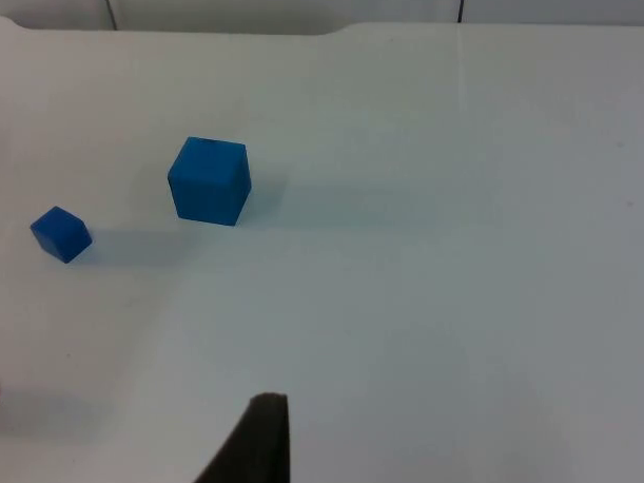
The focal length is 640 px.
Quick one: depth of pixel (210, 158) in centimetres? Round it. Format: JSON
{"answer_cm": 51}
Quick one: depth of pixel (399, 346) in centimetres? Round it. Format: JSON
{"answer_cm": 45}
Quick one: depth of pixel (5, 91) in centimetres? Round it. Format: JSON
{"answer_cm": 67}
Quick one: depth of pixel (457, 244) in centimetres? Round it. Format: JSON
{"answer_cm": 51}
Quick one: depth of pixel (369, 225) in centimetres? Round it. Format: JSON
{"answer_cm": 53}
Quick one: depth of pixel (89, 301) in centimetres? Round it. Format: JSON
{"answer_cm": 49}
